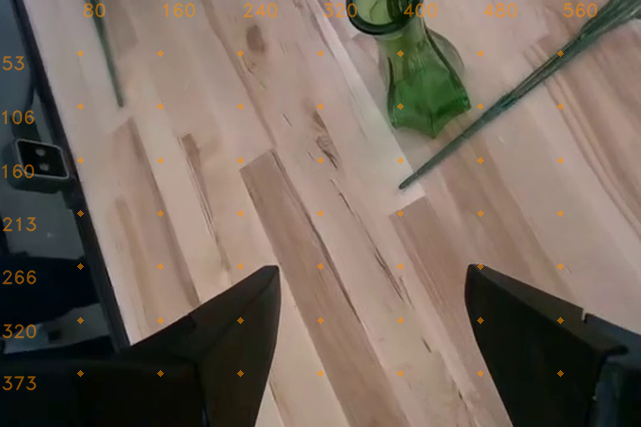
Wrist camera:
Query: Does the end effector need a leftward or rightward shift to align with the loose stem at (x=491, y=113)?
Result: right
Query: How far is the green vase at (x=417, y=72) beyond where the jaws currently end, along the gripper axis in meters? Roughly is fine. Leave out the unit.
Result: 0.16
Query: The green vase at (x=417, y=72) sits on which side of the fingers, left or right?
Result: right
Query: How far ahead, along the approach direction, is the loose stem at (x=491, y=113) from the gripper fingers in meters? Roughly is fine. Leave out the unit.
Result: 0.19
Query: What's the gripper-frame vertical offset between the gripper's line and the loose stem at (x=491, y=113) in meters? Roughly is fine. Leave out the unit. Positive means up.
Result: 0.03
